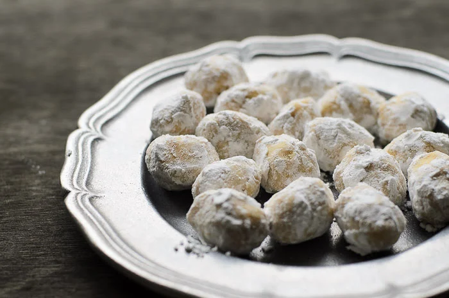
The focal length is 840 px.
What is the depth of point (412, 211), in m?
0.365
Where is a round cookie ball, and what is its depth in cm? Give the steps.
Location: (228, 220)
Endpoints: (192, 205), (266, 236)
Size in the image = sqrt((266 - 192)**2 + (236 - 205)**2) = 80 px
Real size ~ 3.2 cm
Distance = focal length * real size / size in the image = 840 * 3.2 / 80 = 33.6 cm
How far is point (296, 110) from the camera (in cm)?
41.2
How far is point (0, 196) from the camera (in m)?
0.408
